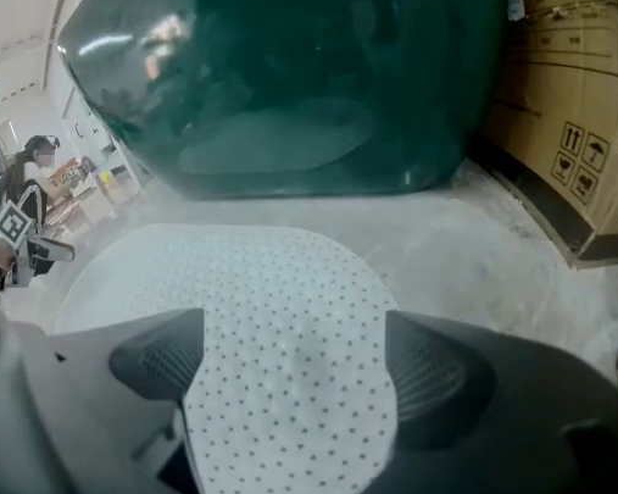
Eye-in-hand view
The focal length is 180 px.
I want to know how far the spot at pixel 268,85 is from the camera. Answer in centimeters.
18.7
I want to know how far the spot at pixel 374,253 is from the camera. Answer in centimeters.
24.5
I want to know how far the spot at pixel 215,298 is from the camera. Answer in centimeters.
21.8
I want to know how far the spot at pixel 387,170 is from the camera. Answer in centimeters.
28.3
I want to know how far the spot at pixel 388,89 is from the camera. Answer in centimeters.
17.5
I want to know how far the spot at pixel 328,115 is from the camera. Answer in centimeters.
21.5
